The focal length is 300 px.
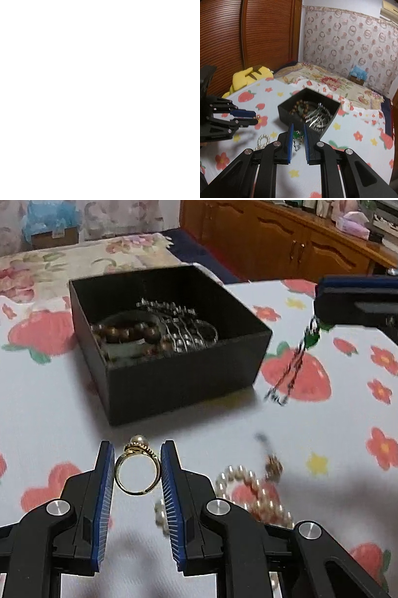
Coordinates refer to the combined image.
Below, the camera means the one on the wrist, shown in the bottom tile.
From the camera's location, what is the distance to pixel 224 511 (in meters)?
0.082

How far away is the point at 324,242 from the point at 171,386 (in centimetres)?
137.7

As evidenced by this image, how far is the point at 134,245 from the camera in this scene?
119.6 cm

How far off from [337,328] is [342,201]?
1365 mm

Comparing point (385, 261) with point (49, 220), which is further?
point (49, 220)

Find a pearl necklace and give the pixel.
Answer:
(256, 495)

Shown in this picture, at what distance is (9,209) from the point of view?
52.23 inches

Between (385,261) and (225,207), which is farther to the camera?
(225,207)

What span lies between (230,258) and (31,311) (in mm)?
1442

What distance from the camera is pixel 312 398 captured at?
0.866 ft

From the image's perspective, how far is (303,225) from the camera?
125.0cm

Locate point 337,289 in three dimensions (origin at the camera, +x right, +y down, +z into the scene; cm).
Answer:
(7.2, -5.2, 13.3)

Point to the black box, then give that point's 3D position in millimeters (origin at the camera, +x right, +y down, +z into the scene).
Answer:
(187, 380), at (-7, -12, 208)

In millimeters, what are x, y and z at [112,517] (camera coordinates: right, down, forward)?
(-48, 71, 163)

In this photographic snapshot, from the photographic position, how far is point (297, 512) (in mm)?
186

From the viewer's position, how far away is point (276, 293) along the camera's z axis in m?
0.399

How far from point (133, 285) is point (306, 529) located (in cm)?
25.6

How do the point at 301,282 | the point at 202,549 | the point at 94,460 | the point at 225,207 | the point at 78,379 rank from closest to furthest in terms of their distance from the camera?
the point at 202,549, the point at 94,460, the point at 78,379, the point at 301,282, the point at 225,207

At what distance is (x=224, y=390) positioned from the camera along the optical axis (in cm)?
24.1
